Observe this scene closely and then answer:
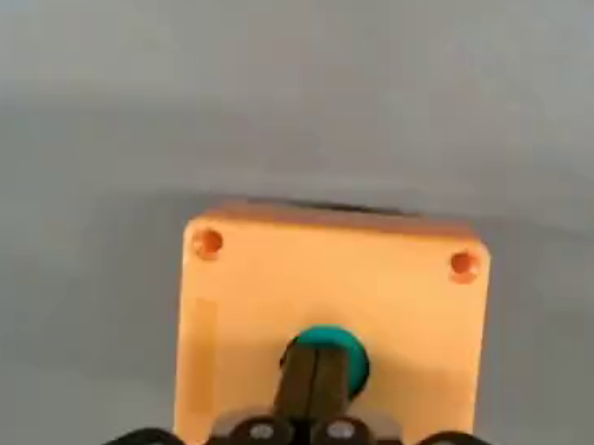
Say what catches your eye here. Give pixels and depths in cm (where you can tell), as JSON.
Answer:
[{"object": "orange button box", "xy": [238, 296], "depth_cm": 16.9}, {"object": "green button", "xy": [355, 360]}]

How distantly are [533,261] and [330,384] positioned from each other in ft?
0.399

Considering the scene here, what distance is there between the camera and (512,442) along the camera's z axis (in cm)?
24.2

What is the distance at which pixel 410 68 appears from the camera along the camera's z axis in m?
0.216

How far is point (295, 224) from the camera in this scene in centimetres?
16.9

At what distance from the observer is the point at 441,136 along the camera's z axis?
0.722ft

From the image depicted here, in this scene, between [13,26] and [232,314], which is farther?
[13,26]

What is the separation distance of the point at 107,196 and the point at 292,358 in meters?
0.120

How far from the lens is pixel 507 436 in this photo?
0.241 metres

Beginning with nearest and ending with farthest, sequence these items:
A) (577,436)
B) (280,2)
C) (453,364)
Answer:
1. (453,364)
2. (280,2)
3. (577,436)

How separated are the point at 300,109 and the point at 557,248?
10.7cm

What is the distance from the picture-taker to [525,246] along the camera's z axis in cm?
22.5

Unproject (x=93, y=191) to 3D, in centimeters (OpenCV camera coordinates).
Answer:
(-7.4, -1.2, 23.5)

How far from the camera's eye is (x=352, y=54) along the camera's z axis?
0.217m

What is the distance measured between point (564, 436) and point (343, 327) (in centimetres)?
12.8

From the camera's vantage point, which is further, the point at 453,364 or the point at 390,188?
the point at 390,188

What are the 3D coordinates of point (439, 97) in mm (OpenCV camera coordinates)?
(51, -44, 217)

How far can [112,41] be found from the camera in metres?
0.223
